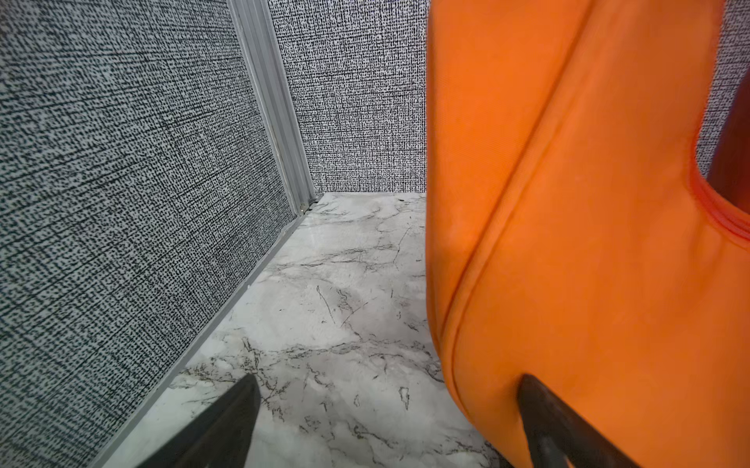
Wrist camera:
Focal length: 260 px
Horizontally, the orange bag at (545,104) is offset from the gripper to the right.
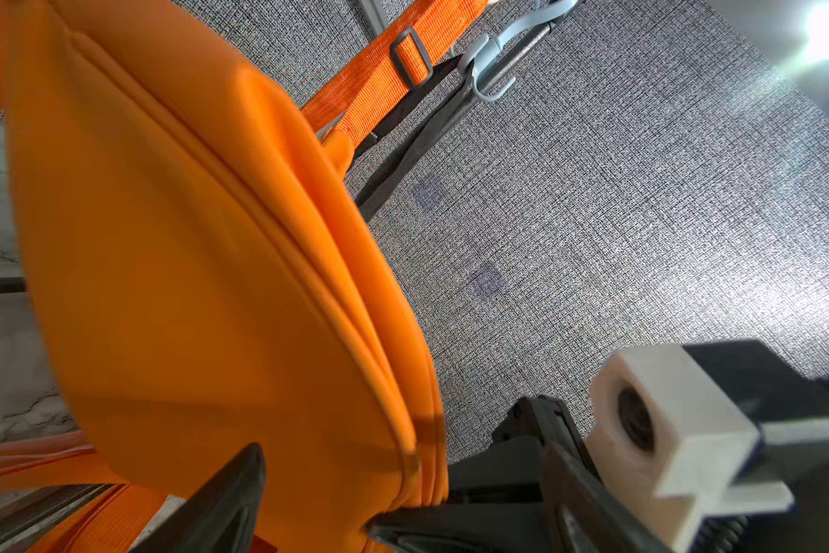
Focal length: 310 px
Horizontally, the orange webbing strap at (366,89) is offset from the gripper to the left.
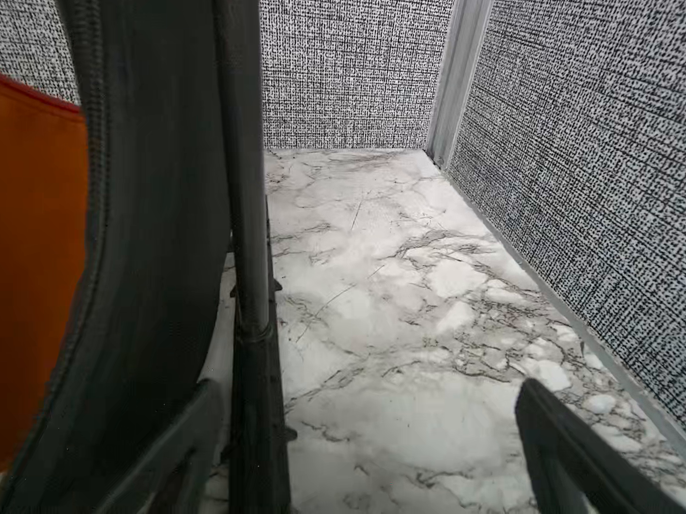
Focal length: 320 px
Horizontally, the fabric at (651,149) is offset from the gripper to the right.
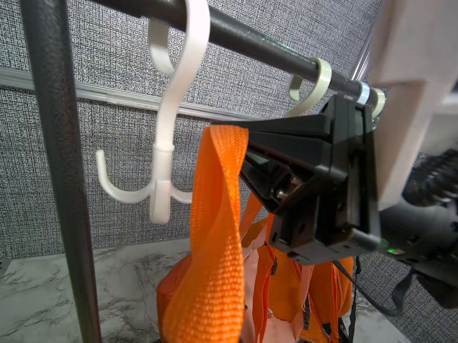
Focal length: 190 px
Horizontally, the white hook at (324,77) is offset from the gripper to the right.
